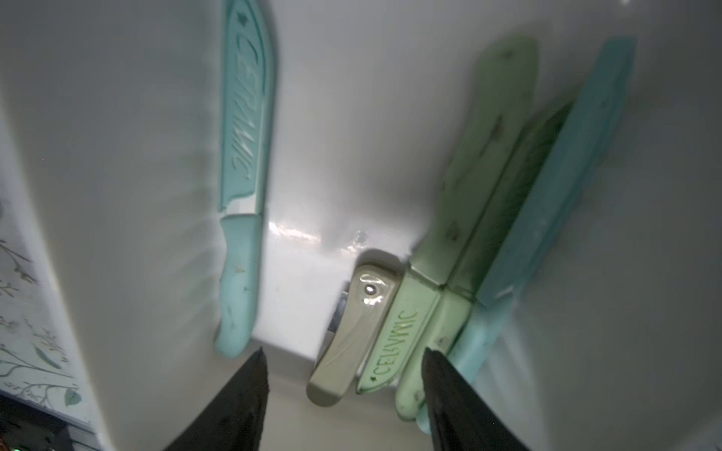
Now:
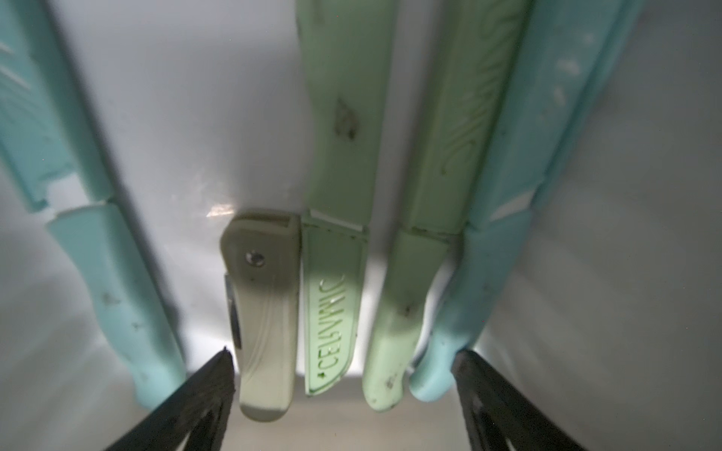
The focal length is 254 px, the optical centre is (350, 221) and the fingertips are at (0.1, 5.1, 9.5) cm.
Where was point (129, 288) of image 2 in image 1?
[251, 264]
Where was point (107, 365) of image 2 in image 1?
[211, 313]
